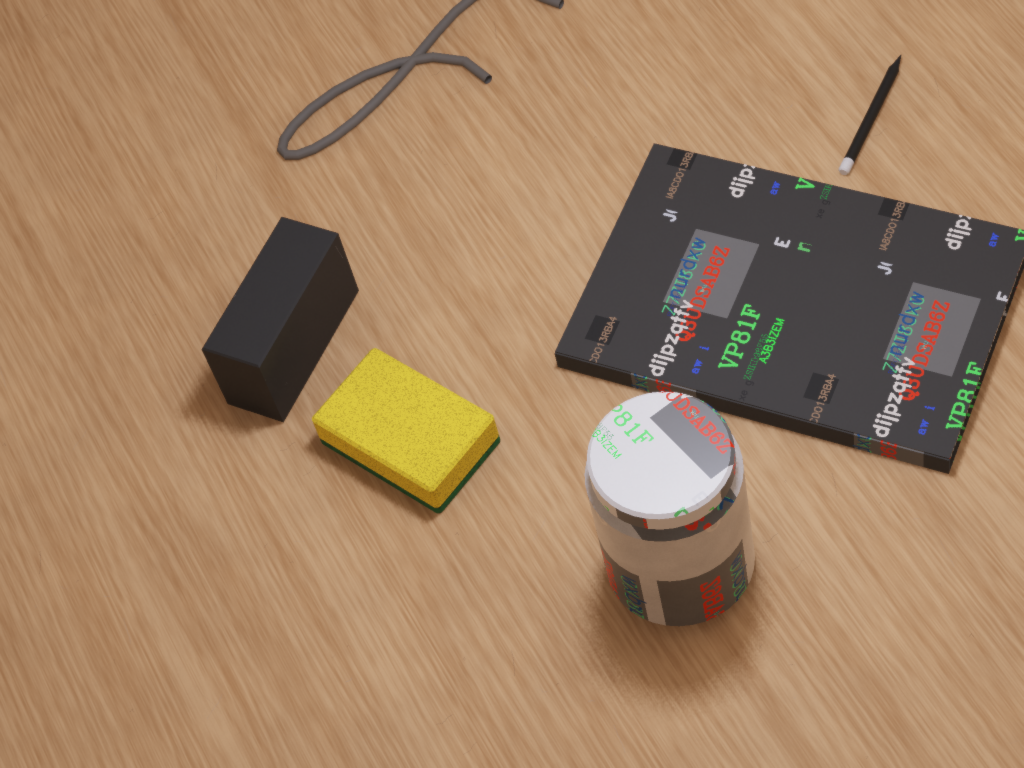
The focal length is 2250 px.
depth of the sponge seen at column 406, row 430 ... 1.34 meters
sensor-to-book seen at column 798, row 305 distance ... 1.36 meters
depth of pixel column 631, row 498 ... 1.18 meters
z offset the pen seen at column 869, row 118 from pixel column 868, row 673 ... 0.20 meters
viewer distance to pixel column 688, row 159 ... 1.43 meters
further back: pixel column 468, row 655 or pixel column 221, row 32 ... pixel column 221, row 32
